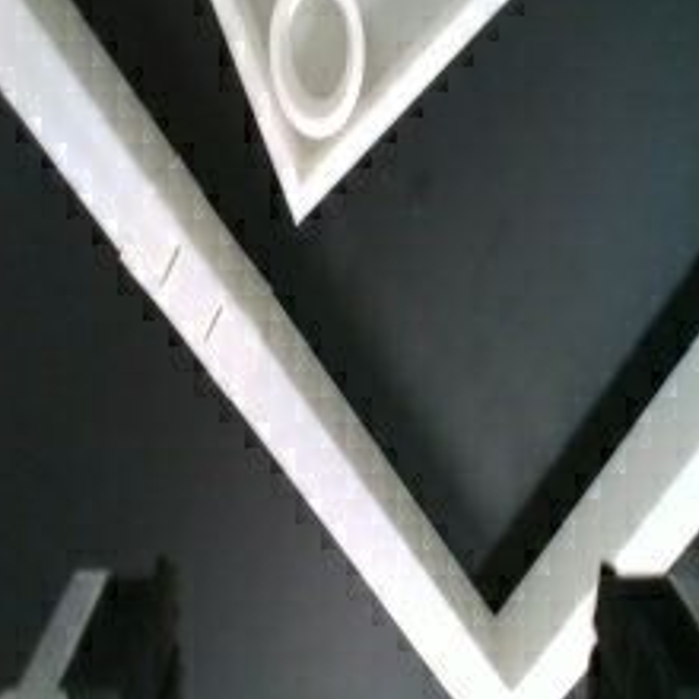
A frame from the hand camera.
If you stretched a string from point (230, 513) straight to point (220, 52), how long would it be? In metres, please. 0.123
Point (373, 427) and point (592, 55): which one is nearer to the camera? point (592, 55)
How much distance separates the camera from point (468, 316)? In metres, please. 0.223
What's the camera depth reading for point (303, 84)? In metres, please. 0.195
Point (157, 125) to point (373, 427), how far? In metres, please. 0.119
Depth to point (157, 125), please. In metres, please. 0.207
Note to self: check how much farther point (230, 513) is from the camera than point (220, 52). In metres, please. 0.050
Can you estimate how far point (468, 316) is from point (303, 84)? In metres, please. 0.091
